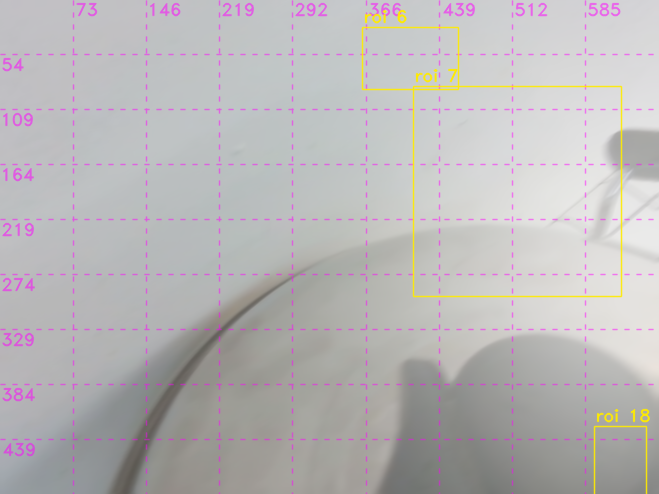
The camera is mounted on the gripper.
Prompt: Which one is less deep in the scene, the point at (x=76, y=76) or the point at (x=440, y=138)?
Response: The point at (x=76, y=76).

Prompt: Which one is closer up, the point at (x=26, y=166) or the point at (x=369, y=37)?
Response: The point at (x=26, y=166).

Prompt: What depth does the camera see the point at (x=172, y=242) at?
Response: 9.0 inches.

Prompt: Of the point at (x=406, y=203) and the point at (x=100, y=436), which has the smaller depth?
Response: The point at (x=100, y=436).

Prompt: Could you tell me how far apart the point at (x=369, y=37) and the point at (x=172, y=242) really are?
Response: 4.3 inches.

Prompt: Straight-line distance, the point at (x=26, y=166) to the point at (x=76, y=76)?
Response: 1.2 inches.

